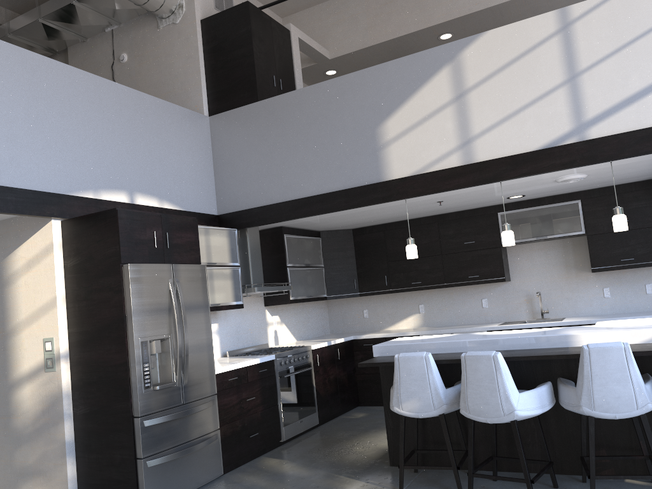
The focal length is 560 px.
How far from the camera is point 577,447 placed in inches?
152

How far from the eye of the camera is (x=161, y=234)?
447cm

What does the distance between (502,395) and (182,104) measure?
472cm

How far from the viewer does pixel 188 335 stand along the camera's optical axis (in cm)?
448

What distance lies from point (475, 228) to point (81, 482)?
4879mm

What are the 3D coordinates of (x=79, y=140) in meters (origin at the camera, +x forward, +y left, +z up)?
(4.64, 2.02, 0.93)

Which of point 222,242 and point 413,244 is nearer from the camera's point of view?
point 413,244

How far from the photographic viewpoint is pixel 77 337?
14.0 ft

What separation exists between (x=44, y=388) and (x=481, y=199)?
15.0 ft

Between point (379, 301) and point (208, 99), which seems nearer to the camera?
point (208, 99)

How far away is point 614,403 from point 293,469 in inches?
101

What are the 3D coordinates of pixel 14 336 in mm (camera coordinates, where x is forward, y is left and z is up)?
(4507, 2483, -665)

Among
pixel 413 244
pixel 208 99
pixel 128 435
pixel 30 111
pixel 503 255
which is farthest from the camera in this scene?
pixel 503 255

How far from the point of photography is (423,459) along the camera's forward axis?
172 inches

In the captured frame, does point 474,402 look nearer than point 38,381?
Yes

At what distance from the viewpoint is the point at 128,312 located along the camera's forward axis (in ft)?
13.3

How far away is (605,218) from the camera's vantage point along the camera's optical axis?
20.1ft

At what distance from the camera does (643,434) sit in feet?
12.1

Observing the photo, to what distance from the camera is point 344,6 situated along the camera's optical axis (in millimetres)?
7590

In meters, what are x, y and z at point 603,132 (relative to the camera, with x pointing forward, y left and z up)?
(4.36, -2.14, 0.93)

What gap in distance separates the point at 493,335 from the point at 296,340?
3313 mm

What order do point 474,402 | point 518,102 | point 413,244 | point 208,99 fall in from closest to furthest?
point 474,402 < point 518,102 < point 413,244 < point 208,99

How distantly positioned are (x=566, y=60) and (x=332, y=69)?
410 centimetres
